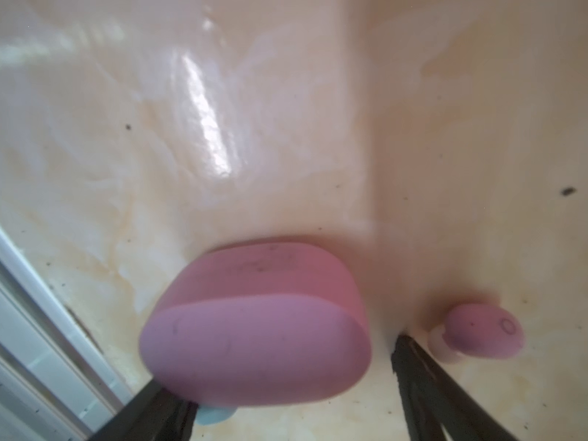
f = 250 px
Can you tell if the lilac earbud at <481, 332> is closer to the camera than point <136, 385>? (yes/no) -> yes
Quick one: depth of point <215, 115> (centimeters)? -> 6.0
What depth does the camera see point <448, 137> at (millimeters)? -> 61
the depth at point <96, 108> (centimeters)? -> 6.0
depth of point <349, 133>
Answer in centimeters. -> 6.1
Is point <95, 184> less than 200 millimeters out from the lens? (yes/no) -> yes
